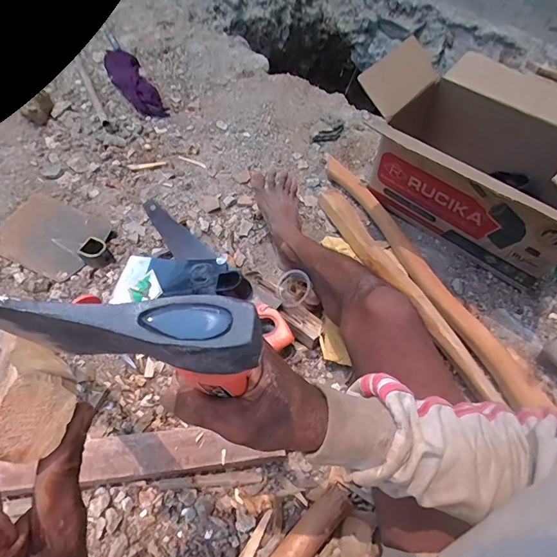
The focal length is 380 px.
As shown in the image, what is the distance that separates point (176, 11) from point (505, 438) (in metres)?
1.661

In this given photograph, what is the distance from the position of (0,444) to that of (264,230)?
729 millimetres

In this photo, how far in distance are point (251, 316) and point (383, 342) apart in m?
0.304

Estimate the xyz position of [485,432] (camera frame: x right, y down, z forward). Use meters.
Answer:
(0.177, 0.132, 0.329)

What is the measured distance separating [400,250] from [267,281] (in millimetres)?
302

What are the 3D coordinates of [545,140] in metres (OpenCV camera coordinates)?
(0.623, -0.322, 0.899)

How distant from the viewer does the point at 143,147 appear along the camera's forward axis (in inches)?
40.51

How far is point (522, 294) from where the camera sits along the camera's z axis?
85.9cm

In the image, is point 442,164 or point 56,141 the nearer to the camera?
point 442,164

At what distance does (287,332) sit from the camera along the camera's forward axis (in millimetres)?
673

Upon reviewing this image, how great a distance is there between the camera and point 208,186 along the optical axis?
38.31 inches

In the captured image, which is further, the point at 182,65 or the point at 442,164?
the point at 182,65

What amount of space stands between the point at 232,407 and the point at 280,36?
1.835m

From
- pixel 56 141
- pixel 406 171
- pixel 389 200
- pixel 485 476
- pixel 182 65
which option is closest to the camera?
pixel 485 476

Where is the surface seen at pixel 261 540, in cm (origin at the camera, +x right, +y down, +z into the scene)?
(-2.4, 36.2, 53.2)

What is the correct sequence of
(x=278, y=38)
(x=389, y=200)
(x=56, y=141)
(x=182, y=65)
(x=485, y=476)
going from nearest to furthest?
(x=485, y=476)
(x=389, y=200)
(x=56, y=141)
(x=182, y=65)
(x=278, y=38)

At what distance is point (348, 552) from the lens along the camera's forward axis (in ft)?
1.726

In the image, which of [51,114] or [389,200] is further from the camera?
[51,114]

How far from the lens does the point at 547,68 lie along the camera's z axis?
1.599m

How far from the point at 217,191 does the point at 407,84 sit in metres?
0.493

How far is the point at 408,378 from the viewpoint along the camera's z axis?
0.428m

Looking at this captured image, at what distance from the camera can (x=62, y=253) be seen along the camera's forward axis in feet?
2.711

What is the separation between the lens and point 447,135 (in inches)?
41.18
